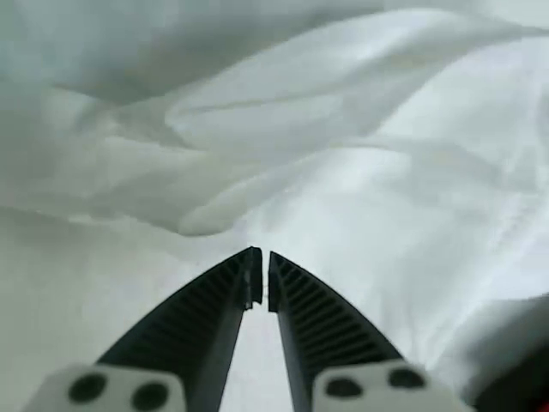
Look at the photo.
Prompt: Looking at this photo, what's the depth of the point at column 140, row 88?
Response: Approx. 138 mm.

Prompt: camera to the point at column 447, row 291 distance pls
Response: Approx. 167 mm.

Prompt: Does the point at column 187, row 40 appear deeper in the image than the point at column 32, row 245?
Response: No.

Prompt: How far does the camera sit from the point at column 99, row 102?
Response: Approx. 140 mm.

